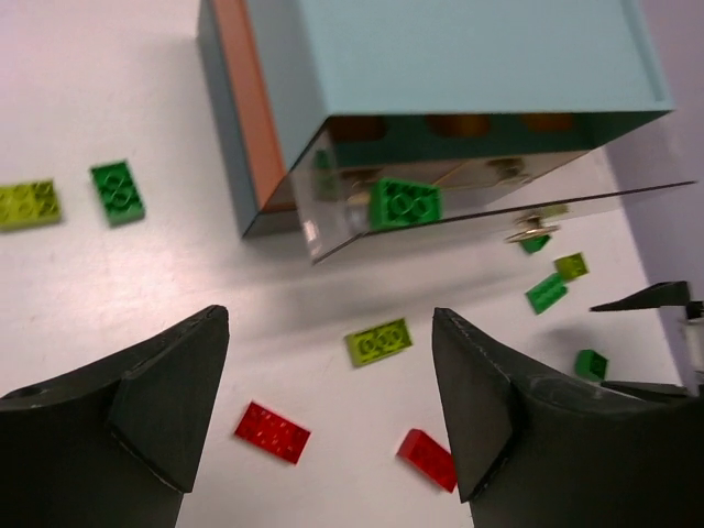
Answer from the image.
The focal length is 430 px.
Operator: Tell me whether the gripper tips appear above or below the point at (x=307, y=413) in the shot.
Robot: above
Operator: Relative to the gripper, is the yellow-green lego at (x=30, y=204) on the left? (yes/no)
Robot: yes
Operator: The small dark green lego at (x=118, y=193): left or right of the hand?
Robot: left
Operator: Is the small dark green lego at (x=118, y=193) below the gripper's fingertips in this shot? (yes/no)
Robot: no
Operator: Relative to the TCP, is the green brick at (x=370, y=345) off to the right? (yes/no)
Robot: yes
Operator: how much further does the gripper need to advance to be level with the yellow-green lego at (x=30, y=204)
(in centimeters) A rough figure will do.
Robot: approx. 18 centimeters
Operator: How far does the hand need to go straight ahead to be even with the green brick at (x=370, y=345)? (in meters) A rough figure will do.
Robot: approx. 0.14 meters
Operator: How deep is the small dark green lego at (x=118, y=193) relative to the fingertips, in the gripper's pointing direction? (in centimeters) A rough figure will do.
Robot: approx. 20 centimeters
